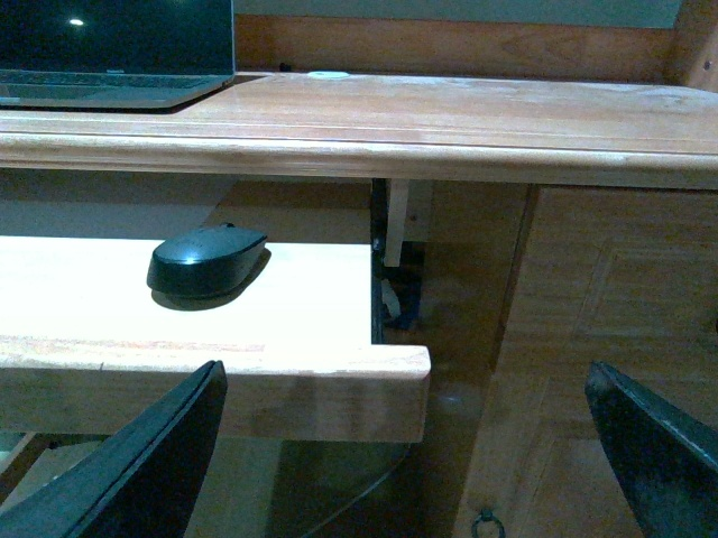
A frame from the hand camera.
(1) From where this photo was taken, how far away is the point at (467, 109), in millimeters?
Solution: 474 mm
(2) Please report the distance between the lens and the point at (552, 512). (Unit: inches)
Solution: 23.1 in
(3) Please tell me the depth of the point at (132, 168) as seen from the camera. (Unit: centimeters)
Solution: 33.2 cm
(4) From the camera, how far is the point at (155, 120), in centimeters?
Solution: 36.8 cm
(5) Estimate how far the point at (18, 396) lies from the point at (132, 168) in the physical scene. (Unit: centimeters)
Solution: 19.0 cm
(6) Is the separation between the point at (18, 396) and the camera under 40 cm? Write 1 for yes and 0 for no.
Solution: 1
